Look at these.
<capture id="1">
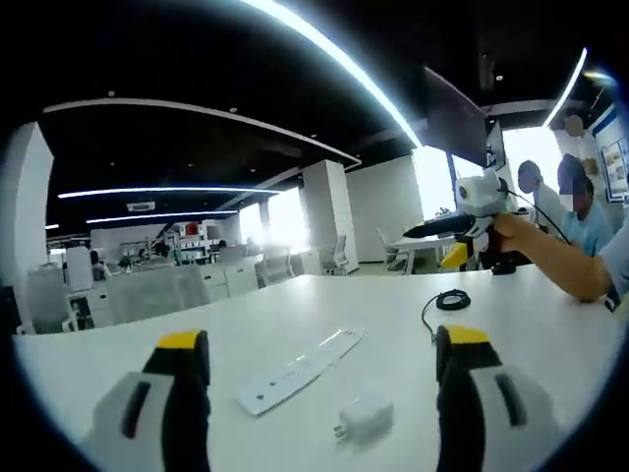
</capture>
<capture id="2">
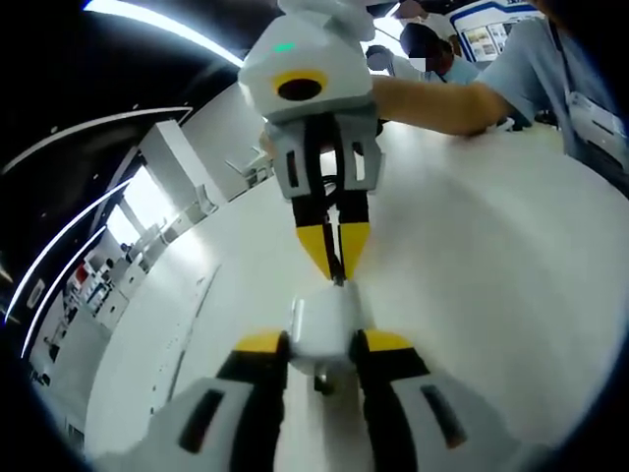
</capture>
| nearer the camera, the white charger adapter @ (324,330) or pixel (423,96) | white charger adapter @ (324,330) |
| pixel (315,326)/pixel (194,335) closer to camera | pixel (315,326) |
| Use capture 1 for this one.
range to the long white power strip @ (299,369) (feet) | 1 |
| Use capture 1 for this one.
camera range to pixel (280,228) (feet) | 19 |
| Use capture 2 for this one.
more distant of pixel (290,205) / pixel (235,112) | pixel (235,112) |
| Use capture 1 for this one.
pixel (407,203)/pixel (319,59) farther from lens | pixel (407,203) |
